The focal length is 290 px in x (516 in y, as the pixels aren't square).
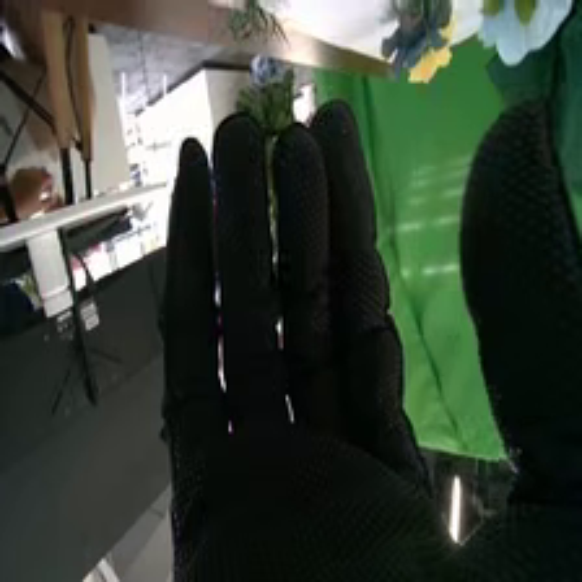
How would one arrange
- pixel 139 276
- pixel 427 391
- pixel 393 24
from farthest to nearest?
pixel 427 391 → pixel 139 276 → pixel 393 24

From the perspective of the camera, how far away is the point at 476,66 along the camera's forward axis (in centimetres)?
102.7

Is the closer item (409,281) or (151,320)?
(151,320)

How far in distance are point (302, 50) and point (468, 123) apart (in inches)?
42.78

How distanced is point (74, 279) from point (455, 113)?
1.21 meters

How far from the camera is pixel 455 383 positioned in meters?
1.23

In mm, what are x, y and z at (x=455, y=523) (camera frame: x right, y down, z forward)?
(1081, 881, 1939)

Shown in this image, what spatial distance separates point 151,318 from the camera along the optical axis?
753 mm

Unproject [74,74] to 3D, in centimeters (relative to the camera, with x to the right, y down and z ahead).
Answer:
(-58.9, -32.4, 77.9)

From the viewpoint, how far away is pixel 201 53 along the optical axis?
94.96 inches

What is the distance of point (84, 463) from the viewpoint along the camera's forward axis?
0.64m

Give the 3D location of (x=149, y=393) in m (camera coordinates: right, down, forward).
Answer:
(-0.367, 0.150, 0.742)

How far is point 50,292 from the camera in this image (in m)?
0.53

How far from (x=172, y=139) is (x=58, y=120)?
2294mm

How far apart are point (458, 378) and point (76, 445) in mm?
1302

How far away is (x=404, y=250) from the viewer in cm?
128.9

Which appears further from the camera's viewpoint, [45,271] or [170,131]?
[170,131]

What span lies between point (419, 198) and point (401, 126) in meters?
0.18

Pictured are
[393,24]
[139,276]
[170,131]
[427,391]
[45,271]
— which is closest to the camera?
[393,24]

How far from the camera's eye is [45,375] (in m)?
0.59

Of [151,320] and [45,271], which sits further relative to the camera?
[151,320]

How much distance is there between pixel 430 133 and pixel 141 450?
1.16 meters

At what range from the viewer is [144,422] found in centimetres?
72.8
